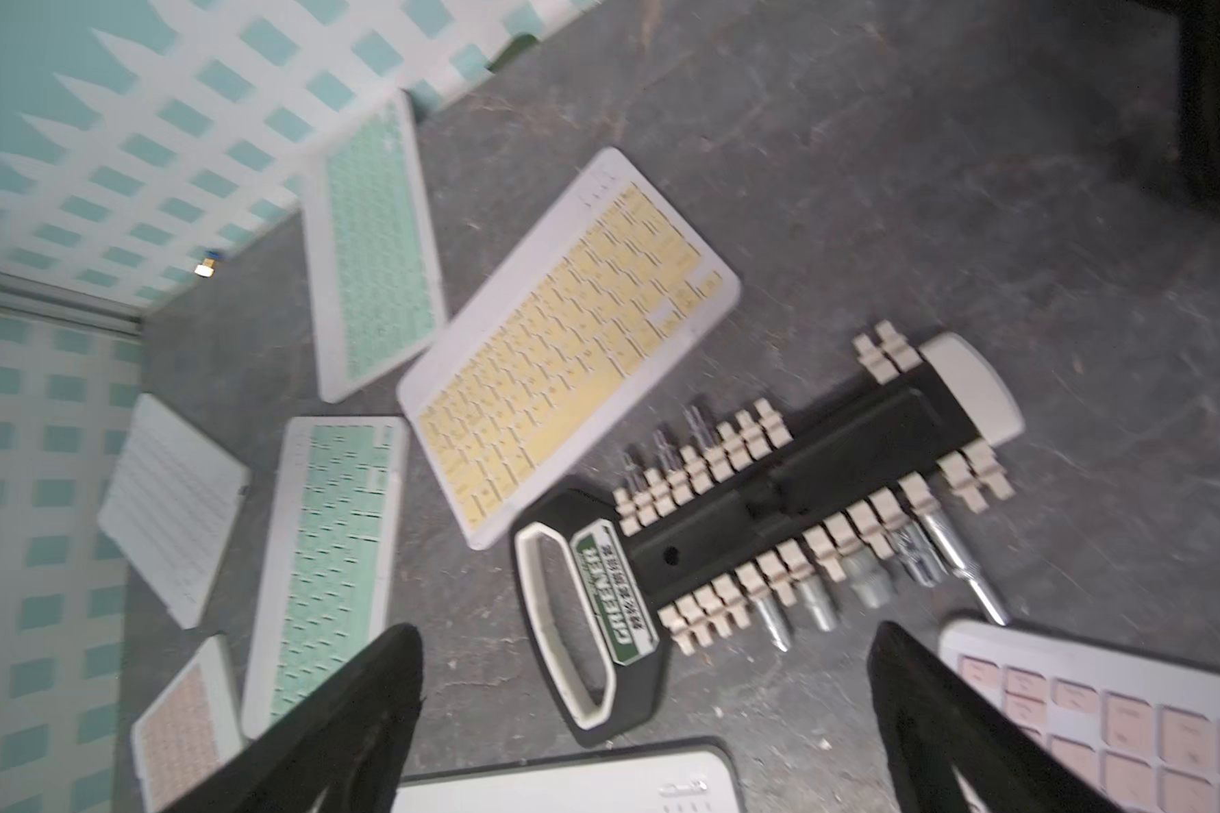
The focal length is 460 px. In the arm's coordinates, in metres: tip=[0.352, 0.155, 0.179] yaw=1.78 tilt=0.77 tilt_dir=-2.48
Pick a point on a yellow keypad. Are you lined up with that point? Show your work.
Yellow keypad: at (562, 340)
Going straight down, the gripper lands at: (768, 569)
Offset right in the picture ≈ -0.134 m
Offset up in the picture ≈ 0.135 m
Picture right, in the arm's axes = (cos(yaw), sin(yaw)) = (cos(1.78), sin(1.78)) = (-0.208, 0.978)
Picture up, in the arm's axes = (-sin(yaw), cos(yaw)) = (-0.978, -0.208)
Move = offset right × picture right + offset up × picture up = -0.134 × (-0.208, 0.978) + 0.135 × (-0.978, -0.208) = (-0.104, -0.159) m
Target = tip + move = (0.352, 0.155) + (-0.104, -0.159) = (0.248, -0.004) m
Distance to move = √((-0.104)² + (-0.159)²) = 0.190 m
Lined up (within 0.02 m)? 0.190 ≥ 0.02, so no
